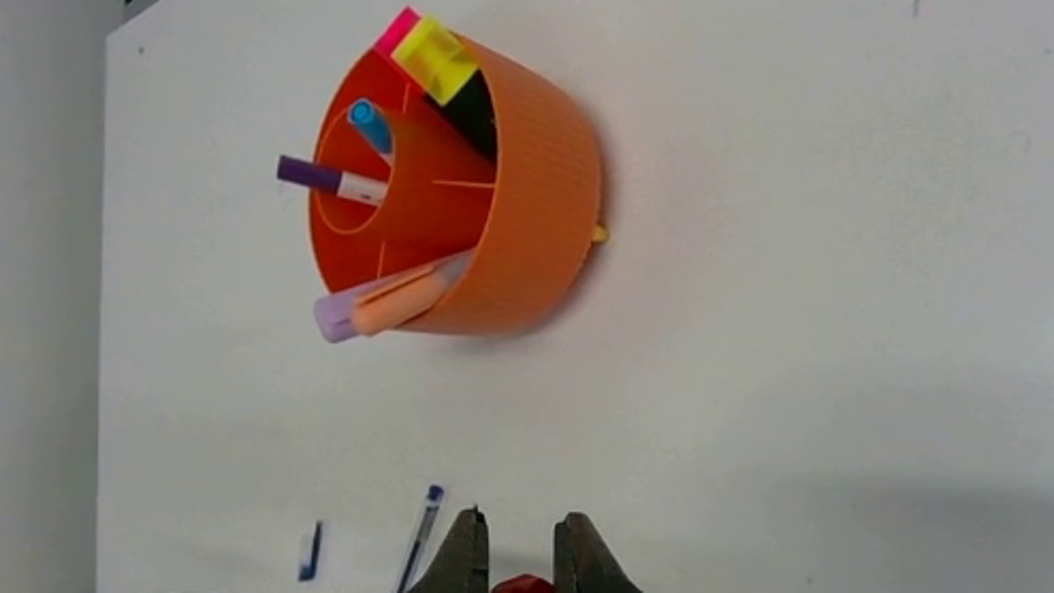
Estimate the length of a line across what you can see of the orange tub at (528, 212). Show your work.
True size ~ 14.3 cm
Edges: (323, 128), (583, 258)
Size in pixels = sqrt((583 - 323)**2 + (258 - 128)**2) = 291 px
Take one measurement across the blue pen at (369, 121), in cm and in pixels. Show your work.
True size ~ 2.6 cm
Edges: (353, 104), (392, 147)
Size in pixels = sqrt((392 - 353)**2 + (147 - 104)**2) = 58 px
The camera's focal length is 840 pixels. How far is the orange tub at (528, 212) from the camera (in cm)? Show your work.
Distance from the camera = focal length * true size / size in pixels = 840 * 14.3 / 291 = 41.3 cm
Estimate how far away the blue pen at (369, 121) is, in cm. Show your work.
Distance from the camera = focal length * true size / size in pixels = 840 * 2.6 / 58 = 37.7 cm
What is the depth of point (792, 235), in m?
0.38
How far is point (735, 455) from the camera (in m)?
0.39
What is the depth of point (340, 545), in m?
0.60
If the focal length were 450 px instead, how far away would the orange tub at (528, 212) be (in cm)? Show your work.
Distance from the camera = focal length * true size / size in pixels = 450 * 14.3 / 291 = 22.1 cm
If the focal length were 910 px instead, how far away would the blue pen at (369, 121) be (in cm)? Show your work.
Distance from the camera = focal length * true size / size in pixels = 910 * 2.6 / 58 = 40.8 cm
